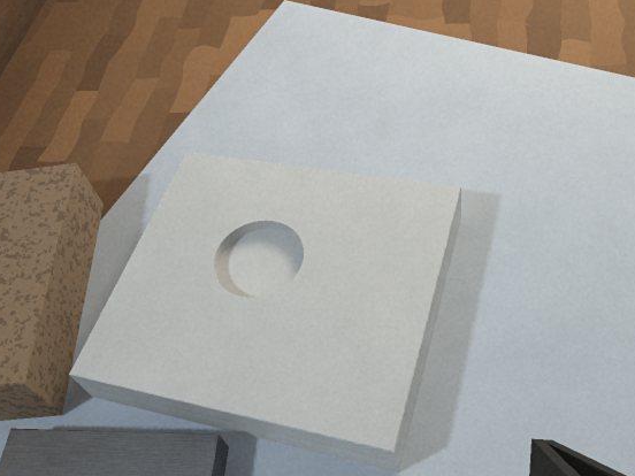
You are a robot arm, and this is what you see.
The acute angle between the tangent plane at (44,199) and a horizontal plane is 0°.
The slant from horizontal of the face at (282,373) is 0°.
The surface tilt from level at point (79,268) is 90°.
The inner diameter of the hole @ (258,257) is 0.05 m.
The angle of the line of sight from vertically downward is 37°.
